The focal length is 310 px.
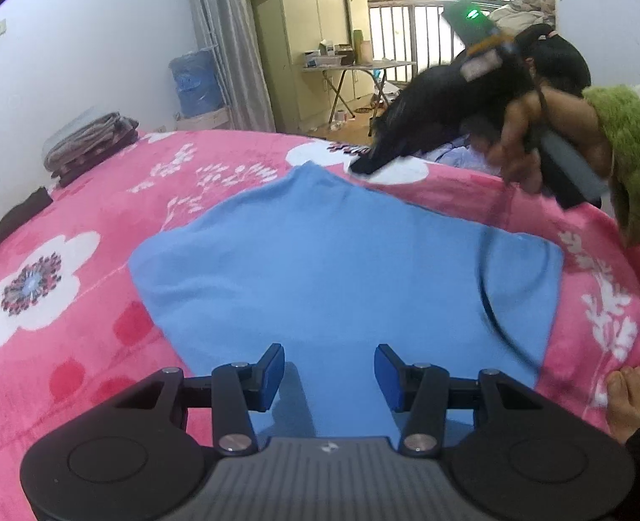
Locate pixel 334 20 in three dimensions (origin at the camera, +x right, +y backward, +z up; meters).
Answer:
(0.095, -1.781, 1.736)

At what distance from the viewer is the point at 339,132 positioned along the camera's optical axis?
6.639 feet

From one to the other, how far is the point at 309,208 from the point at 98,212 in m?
0.37

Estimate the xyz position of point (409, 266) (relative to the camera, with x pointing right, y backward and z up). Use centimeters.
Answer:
(6.3, -21.5, -0.4)

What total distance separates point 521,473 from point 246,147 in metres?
0.51

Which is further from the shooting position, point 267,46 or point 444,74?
point 267,46

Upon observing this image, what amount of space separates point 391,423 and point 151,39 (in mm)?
1986

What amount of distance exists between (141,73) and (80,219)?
144.8 centimetres

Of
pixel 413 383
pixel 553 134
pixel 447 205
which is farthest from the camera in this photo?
pixel 447 205

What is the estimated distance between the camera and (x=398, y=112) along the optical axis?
0.17 metres

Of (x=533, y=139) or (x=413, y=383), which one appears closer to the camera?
(x=413, y=383)

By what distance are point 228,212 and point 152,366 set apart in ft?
0.49

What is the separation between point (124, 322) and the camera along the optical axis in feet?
0.73

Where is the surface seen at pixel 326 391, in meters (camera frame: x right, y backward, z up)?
(0.003, -0.158, -0.070)

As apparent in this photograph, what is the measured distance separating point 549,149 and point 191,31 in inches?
80.38

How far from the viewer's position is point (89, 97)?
1131mm

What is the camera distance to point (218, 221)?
0.27 m

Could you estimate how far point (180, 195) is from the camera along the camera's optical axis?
0.38m

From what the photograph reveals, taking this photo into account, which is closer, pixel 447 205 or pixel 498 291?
pixel 498 291

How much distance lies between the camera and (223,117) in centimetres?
163.5

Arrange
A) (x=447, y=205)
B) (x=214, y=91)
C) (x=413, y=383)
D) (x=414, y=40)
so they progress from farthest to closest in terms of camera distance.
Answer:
1. (x=414, y=40)
2. (x=214, y=91)
3. (x=447, y=205)
4. (x=413, y=383)

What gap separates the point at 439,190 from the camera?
30.7 cm

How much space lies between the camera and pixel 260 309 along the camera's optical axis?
20.2 cm
